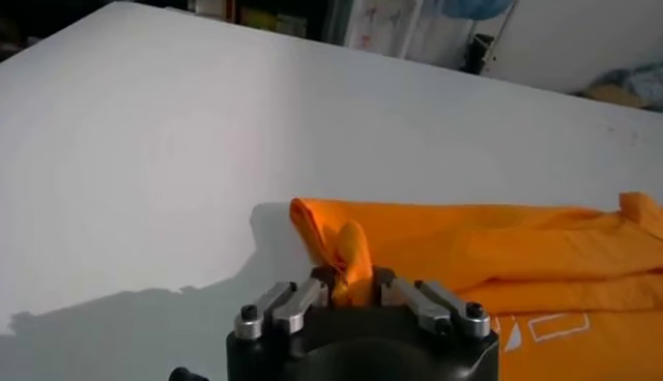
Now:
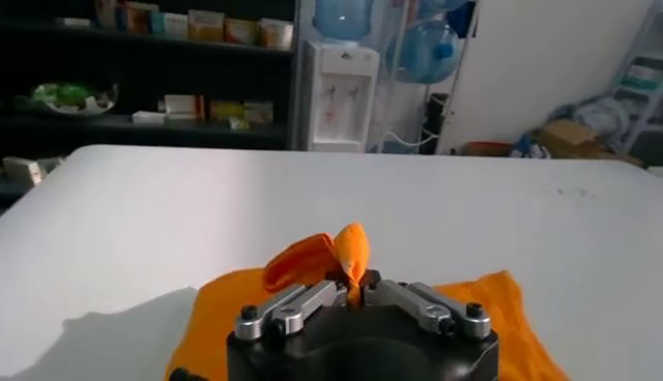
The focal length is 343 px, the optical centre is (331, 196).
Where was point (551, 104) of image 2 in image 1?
[602, 66]
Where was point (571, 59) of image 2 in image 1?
[640, 15]
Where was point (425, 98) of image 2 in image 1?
[467, 40]
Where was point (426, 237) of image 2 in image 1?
[468, 139]
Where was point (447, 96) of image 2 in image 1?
[492, 39]
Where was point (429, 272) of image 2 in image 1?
[469, 167]
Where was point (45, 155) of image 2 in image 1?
hidden
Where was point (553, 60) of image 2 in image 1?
[619, 14]
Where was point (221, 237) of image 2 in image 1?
[260, 100]
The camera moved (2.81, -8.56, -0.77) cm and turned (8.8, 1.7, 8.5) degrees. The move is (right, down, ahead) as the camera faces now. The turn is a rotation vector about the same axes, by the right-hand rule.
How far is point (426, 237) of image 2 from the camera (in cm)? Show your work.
Match in image 1: (468, 139)
Lens distortion: small
Without the rotation = (468, 139) rotated by (-8.8, -1.7, -8.5) degrees = (448, 174)
Disparity in y = 174 - 237 = -63 px
Pixels from centre = 174 - 196 = -22 px
Depth = (focal length * move down - pixels from centre * move ahead) / disparity = (343 * (-8.56) - (-22) * (-0.77)) / (-63) = (-2936.08 - 16.94) / (-63) = -2953.02 / (-63) = 46.9 cm
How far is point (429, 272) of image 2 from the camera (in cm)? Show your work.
Match in image 1: (469, 167)
Lens distortion: small
Without the rotation = (469, 167) rotated by (-8.8, -1.7, -8.5) degrees = (455, 201)
Disparity in y = 201 - 272 = -71 px
Pixels from centre = 201 - 196 = 5 px
Depth = (focal length * move down - pixels from centre * move ahead) / disparity = (343 * (-8.56) - 5 * (-0.77)) / (-71) = (-2936.08 - (-3.85)) / (-71) = -2932.23 / (-71) = 41.3 cm
